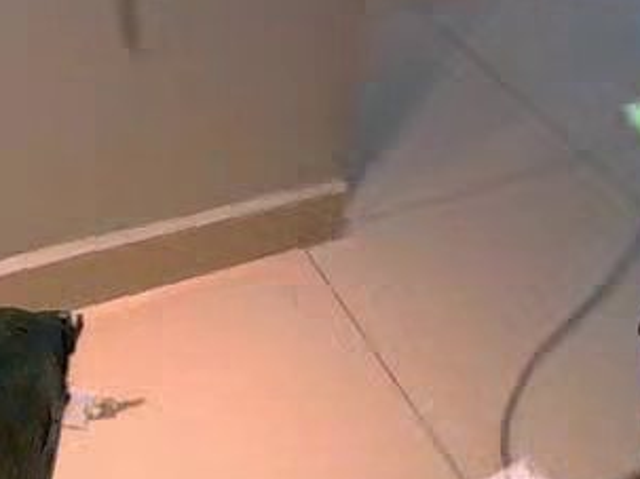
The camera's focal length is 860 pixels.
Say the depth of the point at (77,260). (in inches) It's about 39.4 in away.
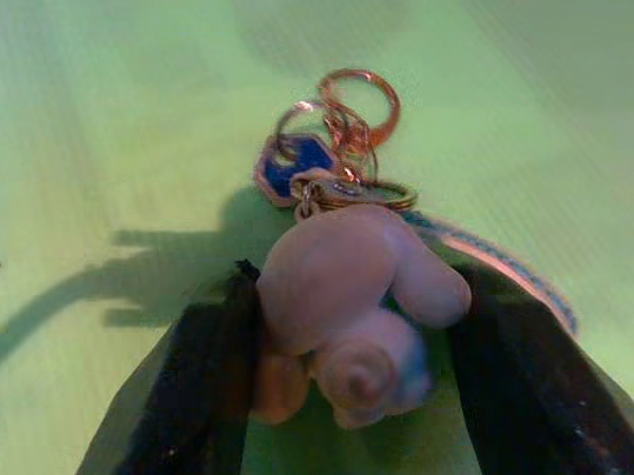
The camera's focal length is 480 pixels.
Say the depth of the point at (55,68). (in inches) It's about 5.6 in away.
